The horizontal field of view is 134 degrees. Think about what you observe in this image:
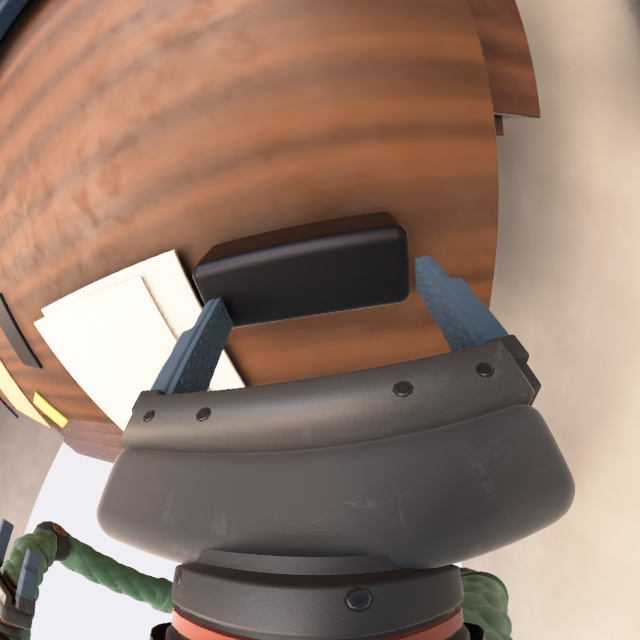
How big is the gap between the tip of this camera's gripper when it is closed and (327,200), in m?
0.063

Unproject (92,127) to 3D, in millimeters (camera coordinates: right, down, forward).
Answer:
(-173, -147, 119)

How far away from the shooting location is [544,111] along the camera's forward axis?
30.2cm

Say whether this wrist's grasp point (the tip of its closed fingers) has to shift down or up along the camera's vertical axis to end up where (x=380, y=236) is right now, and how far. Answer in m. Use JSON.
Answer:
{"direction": "up", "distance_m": 0.028}

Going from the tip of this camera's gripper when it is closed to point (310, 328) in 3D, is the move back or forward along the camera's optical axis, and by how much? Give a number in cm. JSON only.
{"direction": "forward", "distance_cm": 7.5}

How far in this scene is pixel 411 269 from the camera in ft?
0.634

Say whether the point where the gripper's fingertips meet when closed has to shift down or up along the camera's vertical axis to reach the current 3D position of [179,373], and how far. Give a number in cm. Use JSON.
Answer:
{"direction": "down", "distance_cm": 3.8}

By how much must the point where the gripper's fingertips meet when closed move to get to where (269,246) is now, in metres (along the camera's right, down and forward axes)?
(-0.026, -0.025, -0.006)

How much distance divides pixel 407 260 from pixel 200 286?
0.121m

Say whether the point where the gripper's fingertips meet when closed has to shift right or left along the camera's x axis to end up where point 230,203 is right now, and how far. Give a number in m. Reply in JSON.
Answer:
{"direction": "left", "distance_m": 0.059}

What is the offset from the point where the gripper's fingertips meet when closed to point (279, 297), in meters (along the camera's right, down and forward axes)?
(-0.022, 0.003, 0.005)

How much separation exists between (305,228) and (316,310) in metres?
0.050

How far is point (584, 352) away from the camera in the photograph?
1.233ft

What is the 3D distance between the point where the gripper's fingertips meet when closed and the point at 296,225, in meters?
0.056

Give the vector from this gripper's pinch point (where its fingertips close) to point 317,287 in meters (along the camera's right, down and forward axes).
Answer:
(0.000, -0.003, 0.001)

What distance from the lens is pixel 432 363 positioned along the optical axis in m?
0.062

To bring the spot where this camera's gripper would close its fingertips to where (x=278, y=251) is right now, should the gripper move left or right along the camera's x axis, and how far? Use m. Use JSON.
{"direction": "left", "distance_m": 0.021}

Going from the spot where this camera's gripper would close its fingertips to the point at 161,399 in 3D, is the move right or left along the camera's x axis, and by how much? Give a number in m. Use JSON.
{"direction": "left", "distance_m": 0.047}

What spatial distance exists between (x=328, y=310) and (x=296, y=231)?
51mm

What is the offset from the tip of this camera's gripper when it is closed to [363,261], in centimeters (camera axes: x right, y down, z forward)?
(2.5, -1.6, -0.9)
